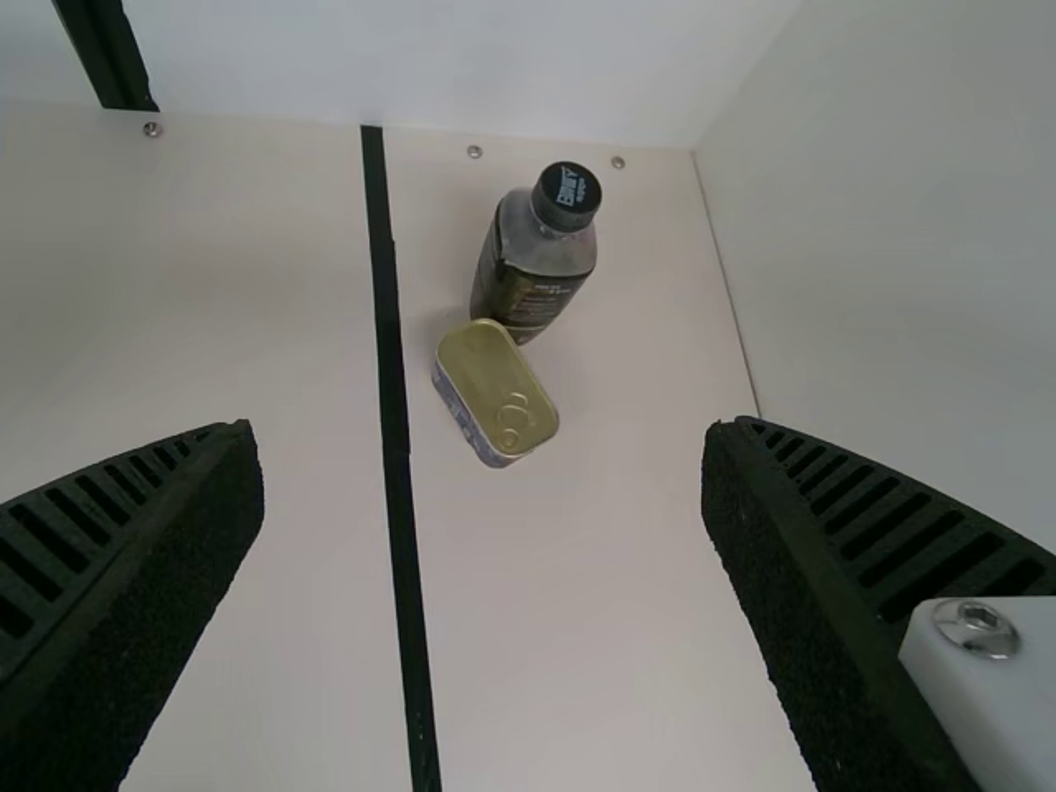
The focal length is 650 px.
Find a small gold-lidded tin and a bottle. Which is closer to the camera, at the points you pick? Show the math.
Small gold-lidded tin: pixel (492, 395), depth ≈ 45.0 cm
Bottle: pixel (540, 246), depth ≈ 40.2 cm
Compare the depths: 40.2 < 45.0
Answer: bottle
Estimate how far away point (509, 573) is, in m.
0.457
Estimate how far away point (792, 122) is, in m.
0.517
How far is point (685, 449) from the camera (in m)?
0.532
